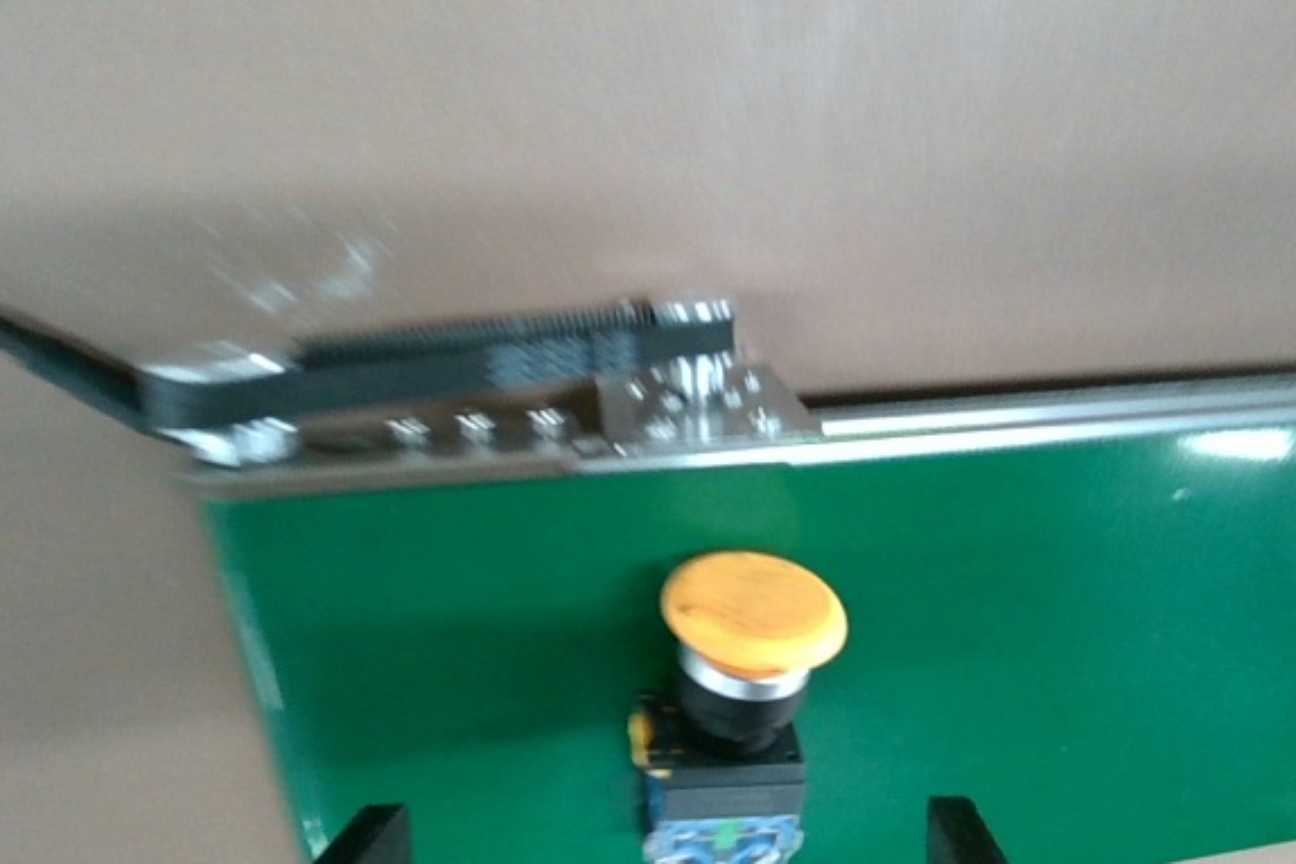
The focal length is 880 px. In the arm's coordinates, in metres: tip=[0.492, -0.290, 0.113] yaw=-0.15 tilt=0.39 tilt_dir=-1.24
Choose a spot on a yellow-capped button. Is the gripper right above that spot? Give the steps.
Yellow-capped button: at (737, 718)
Where the gripper would land: (645, 661)
Error right in the image ≈ 0.018 m
Error up in the image ≈ -0.003 m
Image right, in the arm's axes = (cos(yaw), sin(yaw)) = (cos(-0.15), sin(-0.15)) = (0.989, -0.149)
Image up, in the arm's axes = (-sin(yaw), cos(yaw)) = (0.149, 0.989)
Move = error right × image right + error up × image up = 0.018 × (0.989, -0.149) + (-0.003) × (0.149, 0.989) = (0.017, -0.006) m
Target = tip + move = (0.492, -0.290) + (0.017, -0.006) = (0.509, -0.296) m
Length of the move = √(0.017² + (-0.006)²) = 0.018 m
Lined up (within 0.02 m)? 0.018 < 0.02, so yes
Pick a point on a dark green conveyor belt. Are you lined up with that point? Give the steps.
Dark green conveyor belt: at (1127, 659)
Where the gripper would land: (645, 661)
Error right in the image ≈ 0.130 m
Error up in the image ≈ -0.019 m
Image right, in the arm's axes = (cos(yaw), sin(yaw)) = (cos(-0.15), sin(-0.15)) = (0.989, -0.149)
Image up, in the arm's axes = (-sin(yaw), cos(yaw)) = (0.149, 0.989)
Move = error right × image right + error up × image up = 0.130 × (0.989, -0.149) + (-0.019) × (0.149, 0.989) = (0.126, -0.038) m
Target = tip + move = (0.492, -0.290) + (0.126, -0.038) = (0.618, -0.328) m
Length of the move = √(0.126² + (-0.038)²) = 0.132 m
Lined up (within 0.02 m)? 0.132 ≥ 0.02, so no
